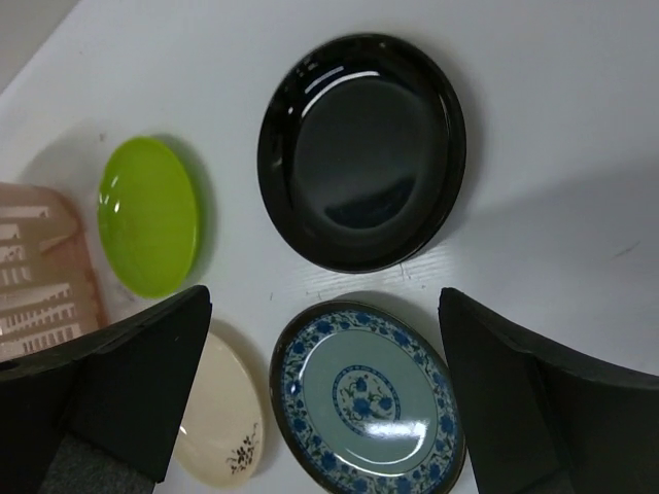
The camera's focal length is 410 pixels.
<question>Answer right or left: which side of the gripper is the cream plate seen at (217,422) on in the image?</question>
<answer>left</answer>
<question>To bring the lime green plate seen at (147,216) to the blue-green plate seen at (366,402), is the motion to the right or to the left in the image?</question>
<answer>right</answer>
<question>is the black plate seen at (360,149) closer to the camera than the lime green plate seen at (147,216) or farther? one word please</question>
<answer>closer</answer>
